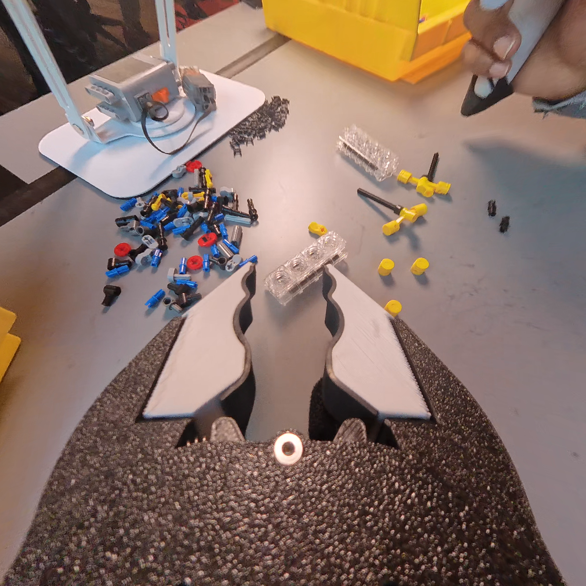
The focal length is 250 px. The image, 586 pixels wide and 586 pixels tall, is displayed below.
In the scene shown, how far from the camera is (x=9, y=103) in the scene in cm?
160.5

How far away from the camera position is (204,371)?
0.240 feet

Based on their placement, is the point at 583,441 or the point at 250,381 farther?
the point at 583,441

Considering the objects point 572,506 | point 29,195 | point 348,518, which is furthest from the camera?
point 29,195

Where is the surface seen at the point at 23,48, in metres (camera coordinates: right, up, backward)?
(-1.300, 1.176, -1.184)

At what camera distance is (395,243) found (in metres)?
0.205

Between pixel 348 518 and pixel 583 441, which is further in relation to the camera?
pixel 583 441

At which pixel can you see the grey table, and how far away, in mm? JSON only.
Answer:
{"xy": [475, 349], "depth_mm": 163}

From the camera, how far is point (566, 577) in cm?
11.4

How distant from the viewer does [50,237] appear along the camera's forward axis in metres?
0.213

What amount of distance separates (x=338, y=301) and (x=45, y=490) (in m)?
0.169

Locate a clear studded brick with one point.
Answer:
[306,269]

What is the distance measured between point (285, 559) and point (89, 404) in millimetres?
171

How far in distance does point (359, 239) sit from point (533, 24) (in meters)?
0.198

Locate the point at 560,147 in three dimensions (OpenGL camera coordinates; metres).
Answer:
(0.278, 0.151, -0.255)

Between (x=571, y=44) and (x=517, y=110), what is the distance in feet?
0.427

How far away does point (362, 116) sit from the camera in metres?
0.289

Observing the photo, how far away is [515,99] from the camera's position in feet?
0.979

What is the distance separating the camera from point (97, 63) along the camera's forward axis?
1.238 m
